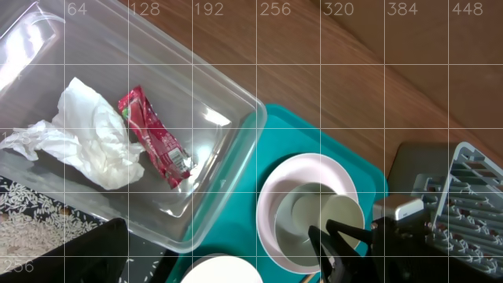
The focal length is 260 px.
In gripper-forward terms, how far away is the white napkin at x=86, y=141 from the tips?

About 18.6cm.

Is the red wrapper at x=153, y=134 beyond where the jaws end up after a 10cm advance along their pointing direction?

yes

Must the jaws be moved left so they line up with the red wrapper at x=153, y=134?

yes

